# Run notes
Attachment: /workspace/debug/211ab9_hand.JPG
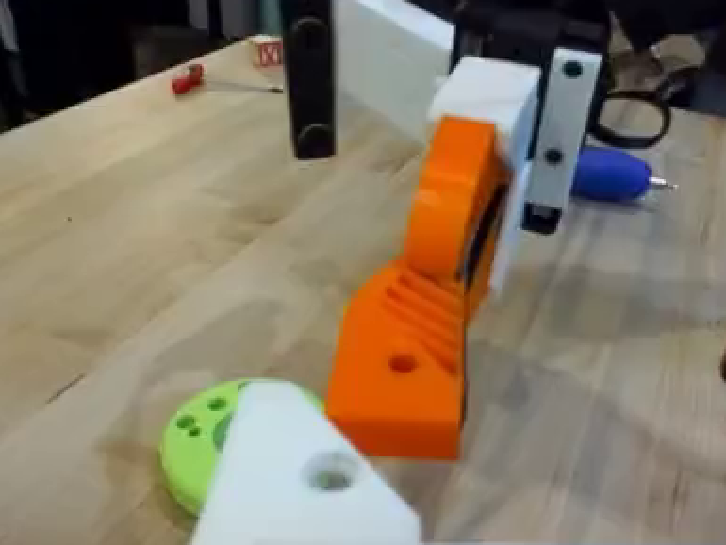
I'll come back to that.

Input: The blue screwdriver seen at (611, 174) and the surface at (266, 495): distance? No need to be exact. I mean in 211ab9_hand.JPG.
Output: ~575 millimeters
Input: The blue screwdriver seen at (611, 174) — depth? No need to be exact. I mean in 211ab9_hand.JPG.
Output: ~612 millimeters
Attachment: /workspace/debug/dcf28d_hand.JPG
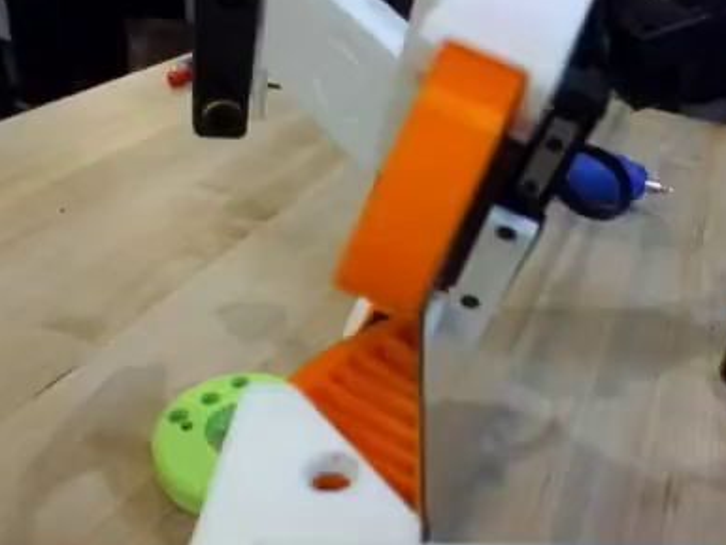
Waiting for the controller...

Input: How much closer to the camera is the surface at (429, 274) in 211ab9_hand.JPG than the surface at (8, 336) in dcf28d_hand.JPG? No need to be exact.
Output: 222 millimeters
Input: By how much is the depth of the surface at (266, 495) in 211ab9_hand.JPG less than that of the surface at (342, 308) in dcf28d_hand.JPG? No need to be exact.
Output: 376 millimeters
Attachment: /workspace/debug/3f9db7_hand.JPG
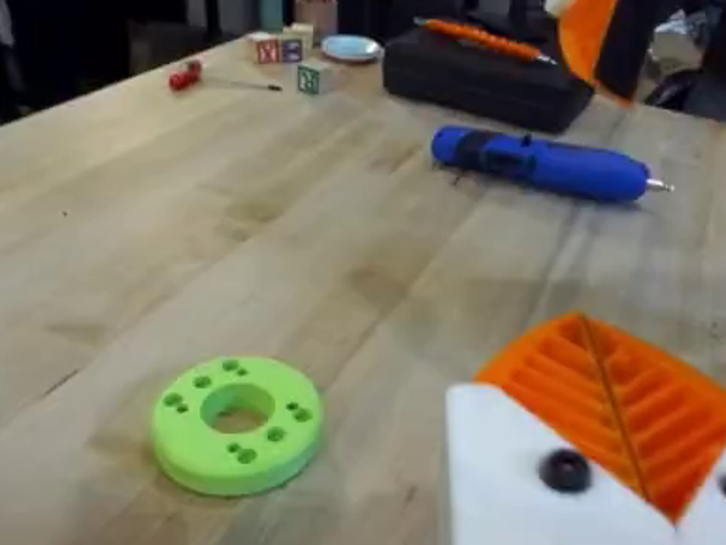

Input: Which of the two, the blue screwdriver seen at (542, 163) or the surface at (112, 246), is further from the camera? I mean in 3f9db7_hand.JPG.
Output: The blue screwdriver seen at (542, 163)
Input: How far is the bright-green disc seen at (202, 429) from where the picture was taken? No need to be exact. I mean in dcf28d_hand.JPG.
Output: ~354 millimeters
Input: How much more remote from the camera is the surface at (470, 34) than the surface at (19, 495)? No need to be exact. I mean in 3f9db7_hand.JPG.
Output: ~483 millimeters
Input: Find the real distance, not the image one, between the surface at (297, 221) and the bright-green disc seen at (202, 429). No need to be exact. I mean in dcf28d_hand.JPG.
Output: ~256 millimeters
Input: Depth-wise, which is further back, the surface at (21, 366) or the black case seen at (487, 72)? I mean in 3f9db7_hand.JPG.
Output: The black case seen at (487, 72)
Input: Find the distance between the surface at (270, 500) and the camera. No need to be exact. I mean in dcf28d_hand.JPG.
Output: ~100 millimeters
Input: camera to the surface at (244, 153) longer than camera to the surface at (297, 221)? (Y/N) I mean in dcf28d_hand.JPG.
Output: Y
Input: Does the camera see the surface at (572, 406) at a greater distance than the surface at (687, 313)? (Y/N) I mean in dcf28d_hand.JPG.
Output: N
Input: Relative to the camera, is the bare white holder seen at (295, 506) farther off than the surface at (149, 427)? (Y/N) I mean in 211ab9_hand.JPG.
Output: N
